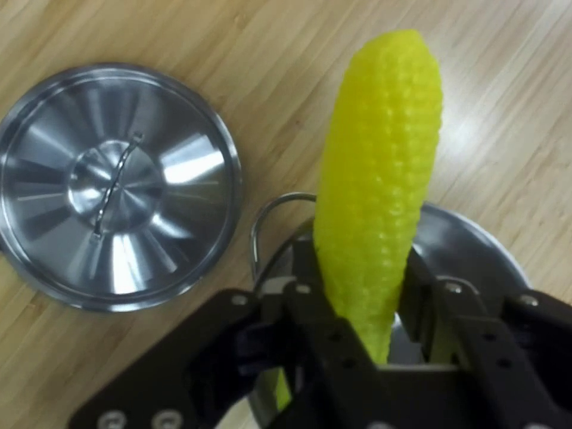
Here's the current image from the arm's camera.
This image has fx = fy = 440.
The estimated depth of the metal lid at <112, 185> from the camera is 21.3 centimetres.
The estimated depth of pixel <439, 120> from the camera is 13.4 centimetres.
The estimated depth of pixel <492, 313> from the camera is 12.3 centimetres.
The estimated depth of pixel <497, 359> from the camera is 9.1 centimetres.
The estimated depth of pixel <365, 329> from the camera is 15.0 centimetres.
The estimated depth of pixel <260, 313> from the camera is 12.1 centimetres.
